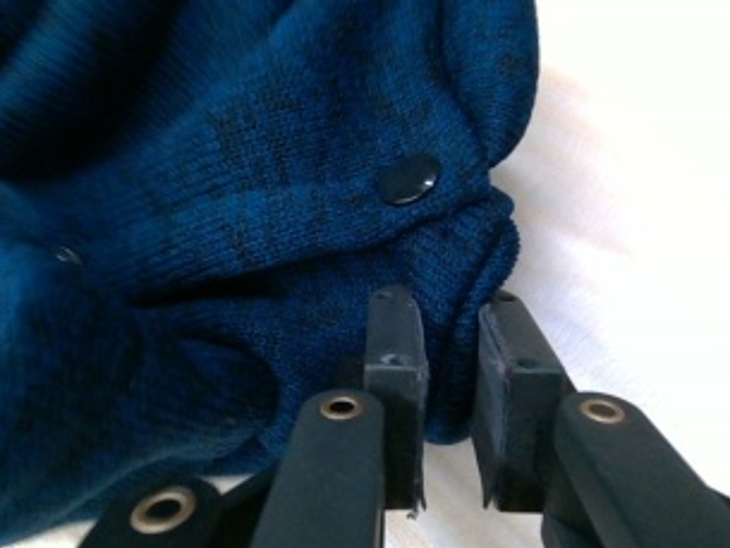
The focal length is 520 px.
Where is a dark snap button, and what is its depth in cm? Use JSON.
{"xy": [410, 180], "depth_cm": 9.5}
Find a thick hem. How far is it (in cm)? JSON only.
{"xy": [487, 240], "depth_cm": 9.6}
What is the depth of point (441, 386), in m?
0.10
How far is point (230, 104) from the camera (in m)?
0.10
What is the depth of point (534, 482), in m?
0.08
